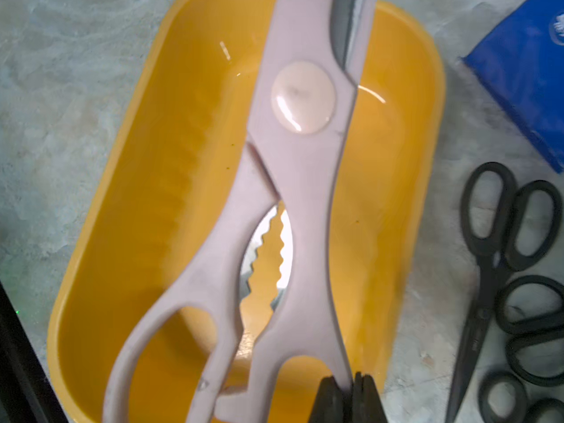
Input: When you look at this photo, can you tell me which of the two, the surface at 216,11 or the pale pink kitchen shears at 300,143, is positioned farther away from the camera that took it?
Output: surface at 216,11
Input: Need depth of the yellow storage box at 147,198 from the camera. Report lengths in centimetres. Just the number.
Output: 20.5
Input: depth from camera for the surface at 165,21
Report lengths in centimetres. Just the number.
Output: 19.3
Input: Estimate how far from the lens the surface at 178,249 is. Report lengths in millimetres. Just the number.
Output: 228
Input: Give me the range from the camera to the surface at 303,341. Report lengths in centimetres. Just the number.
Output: 8.7
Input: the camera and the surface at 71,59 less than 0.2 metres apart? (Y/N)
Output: N
